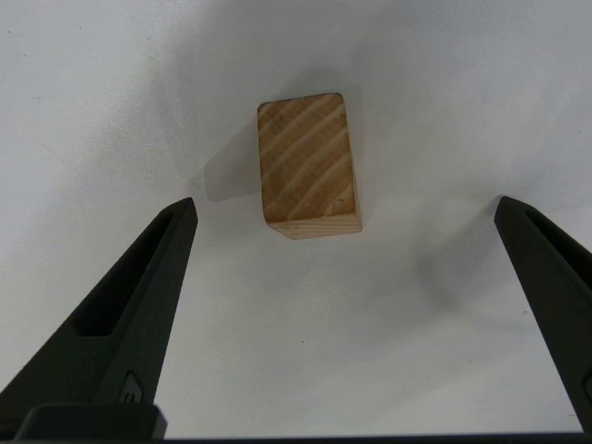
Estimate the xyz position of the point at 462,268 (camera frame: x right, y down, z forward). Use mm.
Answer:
(60, 17, 140)

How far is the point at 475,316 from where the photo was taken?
0.501 ft

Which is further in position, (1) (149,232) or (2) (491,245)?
(2) (491,245)

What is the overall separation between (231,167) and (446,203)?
70 millimetres

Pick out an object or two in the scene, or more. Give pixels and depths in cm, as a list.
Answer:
- triangular wooden wedge [308,165]: 10.7 cm

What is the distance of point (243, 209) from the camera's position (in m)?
0.135

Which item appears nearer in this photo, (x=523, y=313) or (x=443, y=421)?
(x=523, y=313)

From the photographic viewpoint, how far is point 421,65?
0.337 feet

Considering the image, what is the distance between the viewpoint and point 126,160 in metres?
0.129

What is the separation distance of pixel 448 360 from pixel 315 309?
6.5 centimetres

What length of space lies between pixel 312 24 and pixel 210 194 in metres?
0.061

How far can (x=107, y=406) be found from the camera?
0.060m

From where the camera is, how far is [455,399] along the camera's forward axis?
0.184 meters

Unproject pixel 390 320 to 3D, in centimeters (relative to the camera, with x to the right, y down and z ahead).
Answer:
(3.8, 4.0, 15.8)

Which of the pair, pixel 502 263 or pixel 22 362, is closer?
pixel 502 263

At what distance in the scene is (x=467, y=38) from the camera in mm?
98

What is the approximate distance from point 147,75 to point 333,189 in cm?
6.1

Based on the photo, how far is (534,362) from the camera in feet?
0.540
